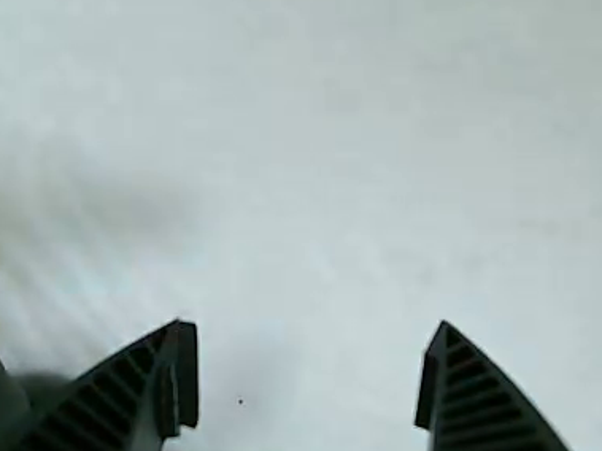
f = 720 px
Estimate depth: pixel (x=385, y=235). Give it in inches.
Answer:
6.9in
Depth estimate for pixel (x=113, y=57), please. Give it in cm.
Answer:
14.2cm
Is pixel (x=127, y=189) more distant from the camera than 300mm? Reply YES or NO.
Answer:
NO
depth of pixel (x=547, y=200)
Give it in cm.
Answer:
17.8cm
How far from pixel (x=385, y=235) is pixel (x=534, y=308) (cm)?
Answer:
4.8cm
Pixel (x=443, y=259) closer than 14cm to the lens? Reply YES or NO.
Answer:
NO
